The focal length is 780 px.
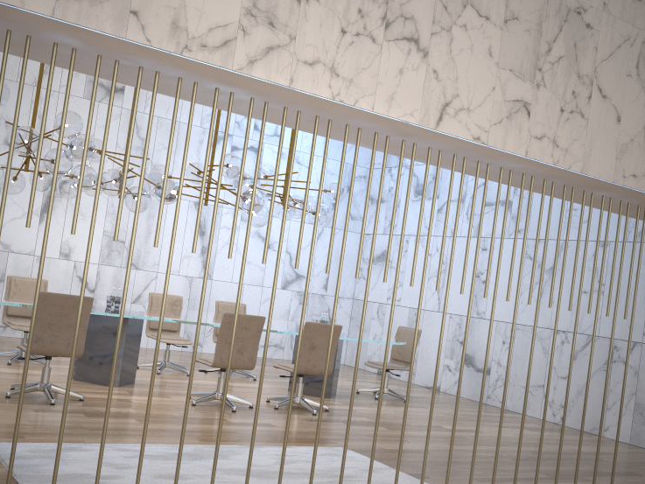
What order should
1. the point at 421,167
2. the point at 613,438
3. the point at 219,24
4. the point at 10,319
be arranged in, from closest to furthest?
the point at 219,24, the point at 10,319, the point at 613,438, the point at 421,167

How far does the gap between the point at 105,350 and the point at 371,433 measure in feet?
9.74

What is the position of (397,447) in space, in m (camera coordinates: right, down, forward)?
(0.70, 1.91, 7.24)

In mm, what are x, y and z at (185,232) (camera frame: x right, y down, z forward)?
(-2272, -160, 12807)

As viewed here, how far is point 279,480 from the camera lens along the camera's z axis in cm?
488

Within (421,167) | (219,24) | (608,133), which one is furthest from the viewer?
(421,167)

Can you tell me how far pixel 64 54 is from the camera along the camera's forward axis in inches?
175

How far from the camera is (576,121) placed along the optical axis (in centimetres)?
593

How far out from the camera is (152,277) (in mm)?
12497

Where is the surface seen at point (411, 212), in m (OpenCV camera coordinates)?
(1.56, -0.52, 13.75)

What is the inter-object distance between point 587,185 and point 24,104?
8.31 meters

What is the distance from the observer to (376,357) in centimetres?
1394

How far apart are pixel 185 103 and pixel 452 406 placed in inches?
252

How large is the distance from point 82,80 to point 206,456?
788cm

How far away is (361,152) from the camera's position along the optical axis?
48.5ft

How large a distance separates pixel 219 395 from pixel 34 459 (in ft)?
10.8

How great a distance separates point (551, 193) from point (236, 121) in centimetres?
797

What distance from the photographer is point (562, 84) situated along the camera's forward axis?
19.1ft

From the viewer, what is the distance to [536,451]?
8.20 meters

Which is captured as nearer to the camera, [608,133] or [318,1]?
[318,1]

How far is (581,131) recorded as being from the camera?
5970 mm

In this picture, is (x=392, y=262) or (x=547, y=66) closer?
(x=547, y=66)

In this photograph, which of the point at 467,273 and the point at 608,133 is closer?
the point at 608,133
